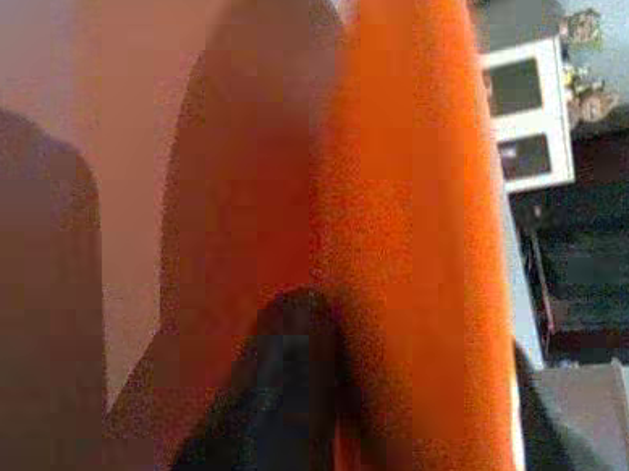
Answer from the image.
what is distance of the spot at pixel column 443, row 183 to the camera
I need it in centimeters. 5.8cm or so.
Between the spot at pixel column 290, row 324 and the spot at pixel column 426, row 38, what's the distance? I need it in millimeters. 37mm
